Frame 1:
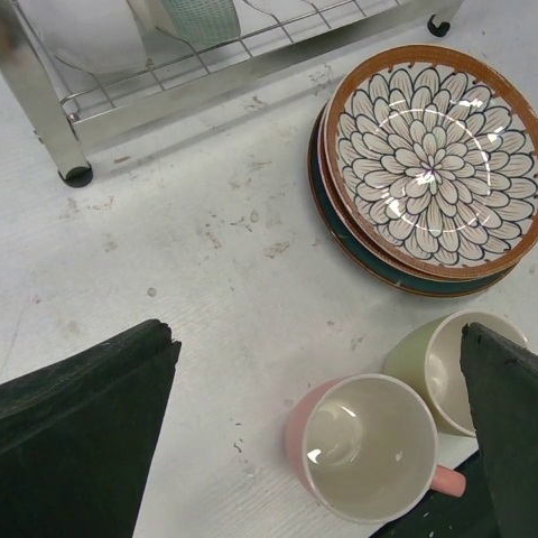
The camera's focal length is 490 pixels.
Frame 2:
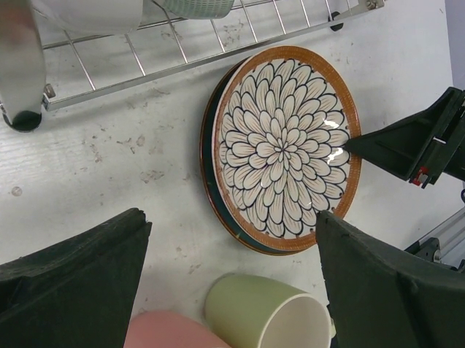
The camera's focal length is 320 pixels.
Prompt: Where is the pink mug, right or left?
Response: left

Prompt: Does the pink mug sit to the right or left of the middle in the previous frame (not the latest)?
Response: right

